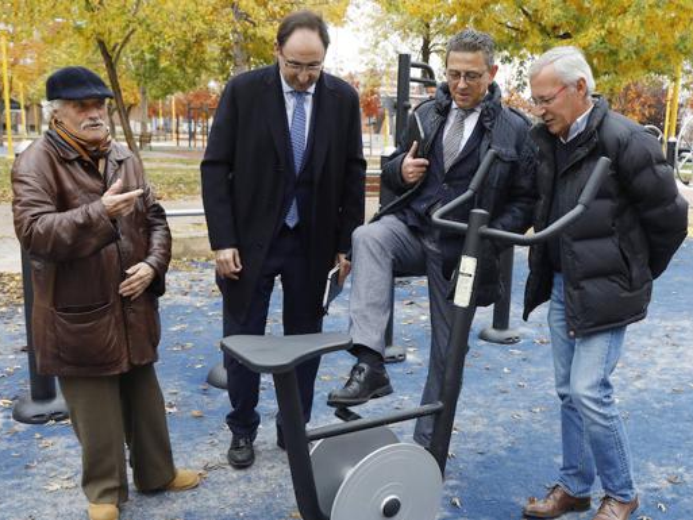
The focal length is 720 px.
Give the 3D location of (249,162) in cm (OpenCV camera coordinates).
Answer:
(-42, -42, 313)

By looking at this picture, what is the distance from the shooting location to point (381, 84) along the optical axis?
2899 centimetres

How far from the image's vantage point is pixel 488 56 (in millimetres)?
2795

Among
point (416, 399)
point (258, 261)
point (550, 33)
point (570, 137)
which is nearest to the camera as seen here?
point (570, 137)

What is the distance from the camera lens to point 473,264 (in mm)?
2303

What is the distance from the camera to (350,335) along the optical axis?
2.42 metres

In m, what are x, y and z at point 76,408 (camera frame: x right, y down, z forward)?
(-1.07, 0.59, 2.86)

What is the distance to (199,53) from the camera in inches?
757

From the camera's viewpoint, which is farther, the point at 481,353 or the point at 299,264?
the point at 481,353

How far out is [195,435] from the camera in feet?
12.7

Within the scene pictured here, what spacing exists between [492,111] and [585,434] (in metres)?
1.39

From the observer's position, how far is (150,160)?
2565 cm

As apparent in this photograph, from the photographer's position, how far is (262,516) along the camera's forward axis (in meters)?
3.06

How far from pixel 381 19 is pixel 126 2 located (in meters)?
16.8

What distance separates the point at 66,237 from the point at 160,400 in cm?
95

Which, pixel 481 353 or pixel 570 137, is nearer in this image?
pixel 570 137

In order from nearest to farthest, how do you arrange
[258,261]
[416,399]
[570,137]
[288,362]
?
1. [288,362]
2. [570,137]
3. [258,261]
4. [416,399]

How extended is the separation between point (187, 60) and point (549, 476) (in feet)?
60.2

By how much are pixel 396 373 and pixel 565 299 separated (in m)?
2.29

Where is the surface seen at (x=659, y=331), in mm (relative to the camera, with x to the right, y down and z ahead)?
(2564, 586, 5901)

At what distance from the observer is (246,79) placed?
3.12 metres

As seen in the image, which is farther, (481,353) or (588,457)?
(481,353)

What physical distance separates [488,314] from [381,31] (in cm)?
2229
